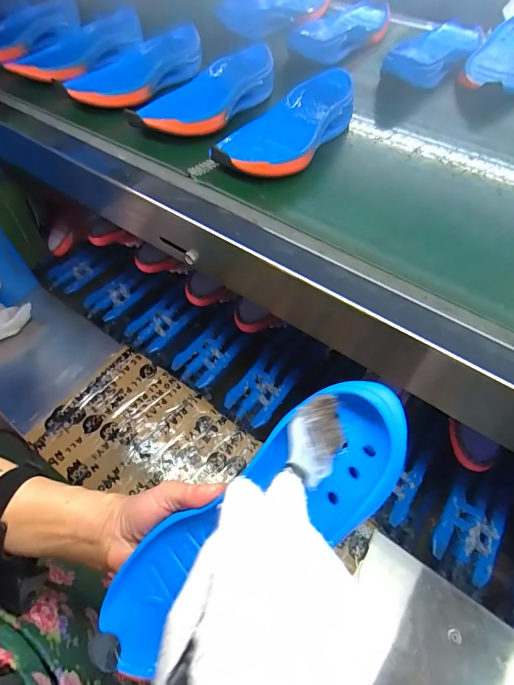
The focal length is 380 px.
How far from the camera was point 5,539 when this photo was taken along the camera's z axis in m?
0.30

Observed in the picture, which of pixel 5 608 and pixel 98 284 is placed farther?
pixel 98 284

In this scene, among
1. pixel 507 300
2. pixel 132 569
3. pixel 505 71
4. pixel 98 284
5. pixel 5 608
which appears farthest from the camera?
pixel 98 284

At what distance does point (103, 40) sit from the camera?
1.916 ft

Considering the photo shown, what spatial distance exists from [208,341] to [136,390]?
17.4 centimetres

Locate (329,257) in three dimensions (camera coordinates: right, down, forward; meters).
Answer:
(0.071, -0.084, 0.368)

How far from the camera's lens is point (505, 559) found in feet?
3.10

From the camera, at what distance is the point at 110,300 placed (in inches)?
33.62

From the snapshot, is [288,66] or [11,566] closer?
[11,566]

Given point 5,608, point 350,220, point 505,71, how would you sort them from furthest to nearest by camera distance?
point 505,71 > point 350,220 > point 5,608

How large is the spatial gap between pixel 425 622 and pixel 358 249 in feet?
1.66

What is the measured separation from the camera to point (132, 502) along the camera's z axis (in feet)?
0.96

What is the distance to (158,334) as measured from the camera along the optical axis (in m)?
0.81

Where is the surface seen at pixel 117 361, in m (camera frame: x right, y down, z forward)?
(-0.270, 0.036, 0.728)

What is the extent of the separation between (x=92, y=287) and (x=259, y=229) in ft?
2.07

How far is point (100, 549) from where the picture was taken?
0.960 feet

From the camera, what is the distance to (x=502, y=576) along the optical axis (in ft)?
3.07

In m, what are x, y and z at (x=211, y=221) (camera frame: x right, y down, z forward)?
(-0.049, -0.128, 0.398)

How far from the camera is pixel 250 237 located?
379mm

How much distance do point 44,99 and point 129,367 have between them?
0.44 m

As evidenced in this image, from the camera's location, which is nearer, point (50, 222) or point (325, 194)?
point (325, 194)

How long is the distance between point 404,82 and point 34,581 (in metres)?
0.75

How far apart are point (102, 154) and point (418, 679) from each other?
2.521 feet
